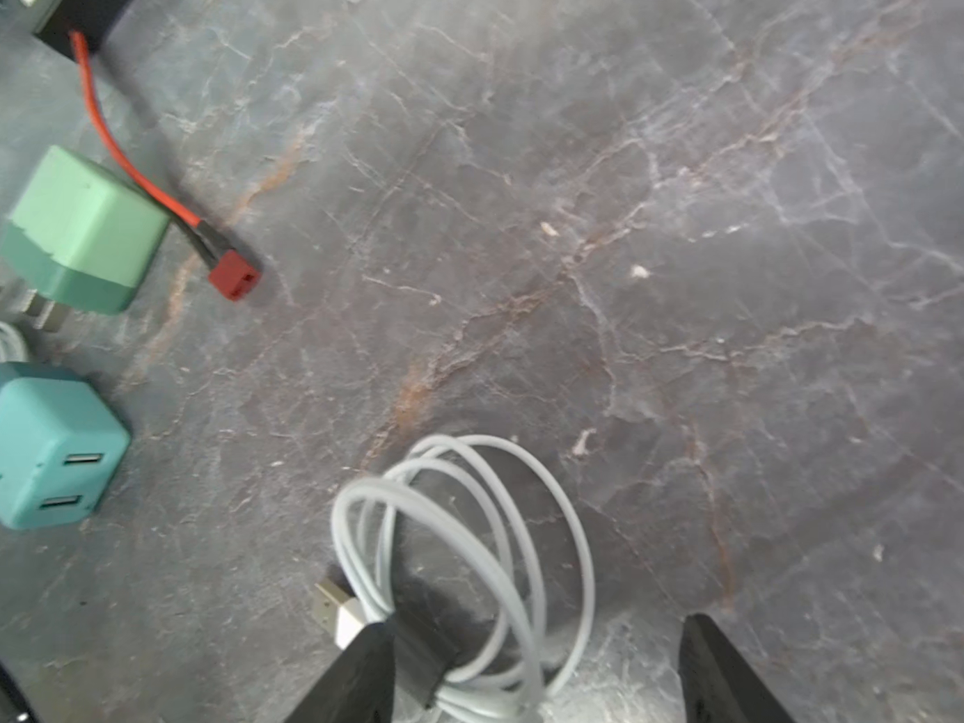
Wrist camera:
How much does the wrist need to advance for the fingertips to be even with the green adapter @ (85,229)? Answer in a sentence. Only counting the approach direction, the green adapter @ (85,229) is forward of the fingertip plane by 10.8 centimetres.
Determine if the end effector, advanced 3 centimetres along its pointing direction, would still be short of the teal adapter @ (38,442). yes
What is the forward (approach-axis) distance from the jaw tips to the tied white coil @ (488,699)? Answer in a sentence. The along-axis distance from the fingertips to the tied white coil @ (488,699) works out to 1.7 centimetres.
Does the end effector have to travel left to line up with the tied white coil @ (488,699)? yes
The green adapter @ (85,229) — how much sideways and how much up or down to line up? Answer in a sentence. The in-plane displacement between the gripper axis and the green adapter @ (85,229) amounts to 16.0 centimetres left and 6.2 centimetres up.
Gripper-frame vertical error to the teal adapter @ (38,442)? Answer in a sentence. The TCP, moving up or down in the tool frame to center on the teal adapter @ (38,442), needs to go 0.2 centimetres up.
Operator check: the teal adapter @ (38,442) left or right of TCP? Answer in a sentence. To center on the teal adapter @ (38,442), the arm must translate left.
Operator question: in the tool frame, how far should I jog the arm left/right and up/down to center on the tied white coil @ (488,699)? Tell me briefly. Shift 1.2 centimetres left and 4.0 centimetres down.
